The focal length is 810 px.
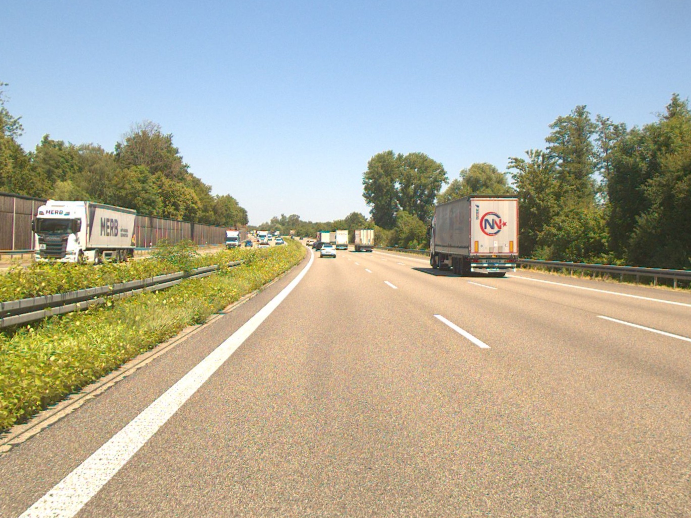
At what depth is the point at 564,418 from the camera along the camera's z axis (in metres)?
7.37

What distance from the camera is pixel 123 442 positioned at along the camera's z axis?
6.48m

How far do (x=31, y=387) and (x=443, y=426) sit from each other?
11.8 ft

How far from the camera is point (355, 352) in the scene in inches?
476

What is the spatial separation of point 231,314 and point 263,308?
1651 millimetres

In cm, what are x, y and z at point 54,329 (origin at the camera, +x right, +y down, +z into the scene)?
(-405, 94, 1139)

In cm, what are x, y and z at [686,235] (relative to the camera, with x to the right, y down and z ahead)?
(1512, -97, 3590)

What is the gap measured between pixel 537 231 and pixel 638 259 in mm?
20453

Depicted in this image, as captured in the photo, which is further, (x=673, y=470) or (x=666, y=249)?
(x=666, y=249)

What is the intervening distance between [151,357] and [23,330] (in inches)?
70.3

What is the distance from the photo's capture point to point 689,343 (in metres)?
13.3

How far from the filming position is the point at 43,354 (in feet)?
30.5

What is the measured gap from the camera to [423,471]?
562cm

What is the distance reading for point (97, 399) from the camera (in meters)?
8.31

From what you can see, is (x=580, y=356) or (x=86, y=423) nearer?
(x=86, y=423)

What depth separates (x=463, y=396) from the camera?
8476 mm

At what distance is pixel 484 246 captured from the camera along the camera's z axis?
40.5 m

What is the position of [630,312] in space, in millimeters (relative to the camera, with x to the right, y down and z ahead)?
(6828, 1222, 19427)

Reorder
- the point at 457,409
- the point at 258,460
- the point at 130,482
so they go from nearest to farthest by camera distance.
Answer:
the point at 130,482 → the point at 258,460 → the point at 457,409

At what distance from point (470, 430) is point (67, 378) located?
4020mm

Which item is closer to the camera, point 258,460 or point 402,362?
point 258,460

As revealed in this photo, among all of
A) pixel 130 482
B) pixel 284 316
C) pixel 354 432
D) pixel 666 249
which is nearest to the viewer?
pixel 130 482

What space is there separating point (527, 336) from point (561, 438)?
768 cm
